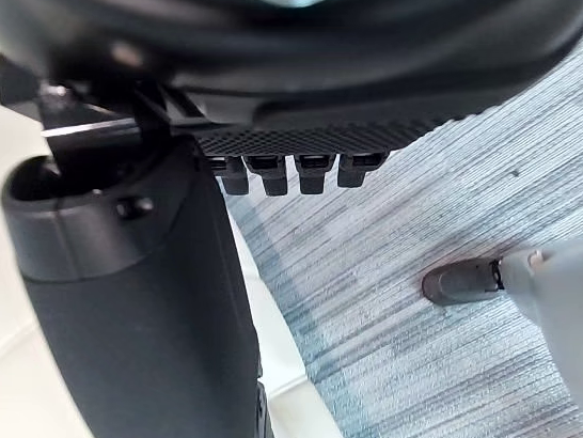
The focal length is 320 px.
| range to pixel (419, 245) (m) | 0.591 |
| camera-to-pixel (426, 223) distance (m) | 0.590 |
| depth at pixel (202, 145) (m) | 0.072 |
| depth to pixel (451, 378) (m) | 0.549 |
| pixel (218, 46) depth value (m) | 0.044 |
| distance from pixel (483, 129) to pixel (419, 245) (m) | 0.227 |
| camera range to pixel (483, 129) (m) | 0.585 |
